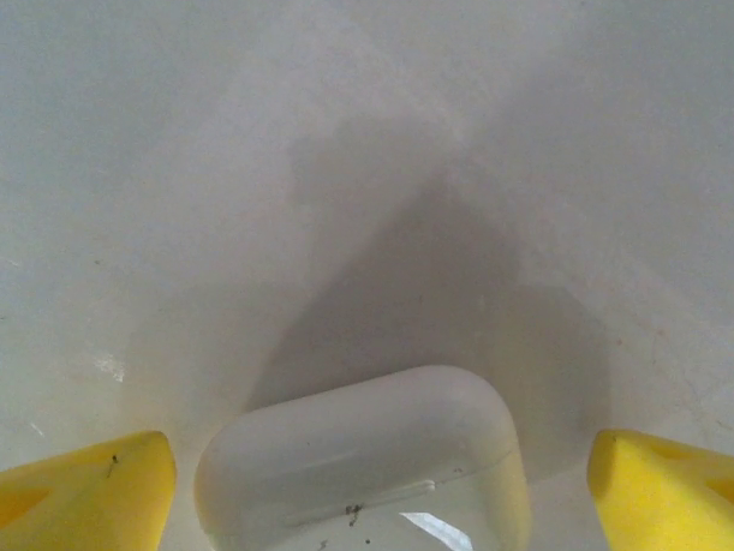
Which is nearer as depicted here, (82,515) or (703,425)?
(82,515)

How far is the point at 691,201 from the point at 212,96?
0.09 metres

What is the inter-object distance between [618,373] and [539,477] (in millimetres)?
28

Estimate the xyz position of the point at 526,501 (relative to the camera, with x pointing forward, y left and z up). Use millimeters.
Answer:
(86, -29, -42)

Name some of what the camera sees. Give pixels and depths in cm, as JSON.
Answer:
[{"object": "white charging case", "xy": [360, 472], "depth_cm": 7.9}]

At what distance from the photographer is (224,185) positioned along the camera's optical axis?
89 millimetres

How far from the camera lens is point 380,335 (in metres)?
0.09

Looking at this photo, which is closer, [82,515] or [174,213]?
[82,515]

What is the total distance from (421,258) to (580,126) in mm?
38

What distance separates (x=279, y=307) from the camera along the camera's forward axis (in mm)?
93

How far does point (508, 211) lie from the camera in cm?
9.0

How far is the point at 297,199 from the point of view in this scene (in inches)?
3.51

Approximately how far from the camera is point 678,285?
0.09 meters

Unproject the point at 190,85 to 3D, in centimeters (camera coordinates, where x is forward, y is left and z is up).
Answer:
(8.5, 3.2, 3.4)

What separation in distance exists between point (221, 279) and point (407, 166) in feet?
0.14

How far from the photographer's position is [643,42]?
0.08m

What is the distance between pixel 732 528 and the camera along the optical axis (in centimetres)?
5.8
